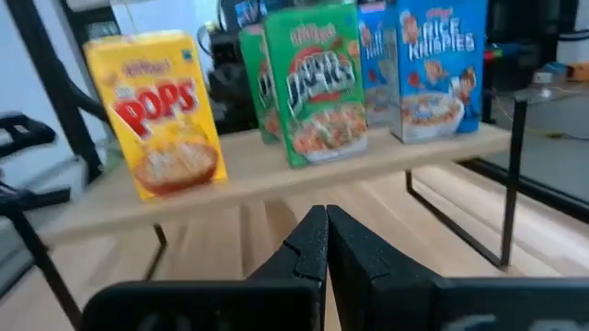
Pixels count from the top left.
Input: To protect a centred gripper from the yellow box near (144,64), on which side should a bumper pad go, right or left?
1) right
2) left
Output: 2)
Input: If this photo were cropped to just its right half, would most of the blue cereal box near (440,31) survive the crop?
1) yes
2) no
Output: 1)
